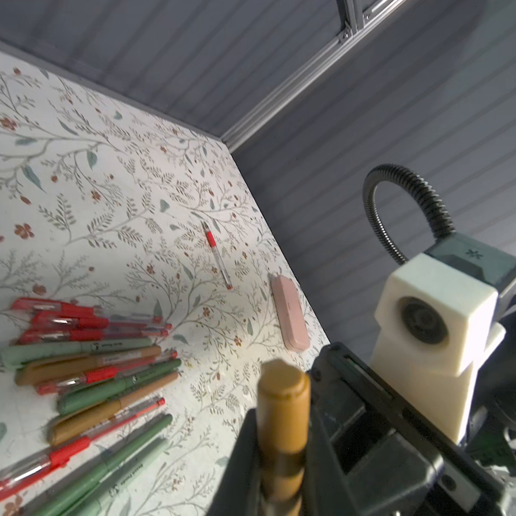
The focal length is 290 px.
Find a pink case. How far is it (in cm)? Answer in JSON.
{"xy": [285, 294], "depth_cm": 65.4}
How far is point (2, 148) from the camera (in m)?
0.308
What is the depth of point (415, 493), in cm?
11.3
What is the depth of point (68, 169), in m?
0.365
